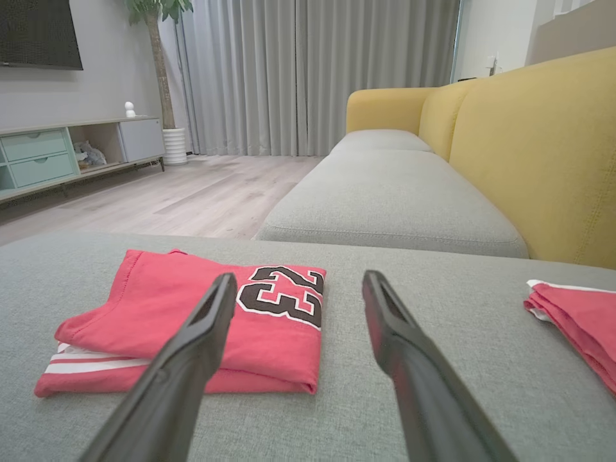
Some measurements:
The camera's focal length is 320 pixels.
The depth of the TV console at pixel (13, 167) is 1724 millimetres.
Measured from the camera, the closer of pixel (486, 394) and pixel (418, 33) is pixel (486, 394).
Measured from the camera, pixel (614, 258) is 508 millimetres away.
The depth at pixel (312, 392) is 206 millimetres.
Between pixel (312, 392) and the TV console at pixel (13, 167), the distance is 2321 millimetres.
Of pixel (559, 203) and pixel (428, 354), the camera is closer to pixel (428, 354).
By my estimate, pixel (87, 253) is 447 millimetres from the camera.
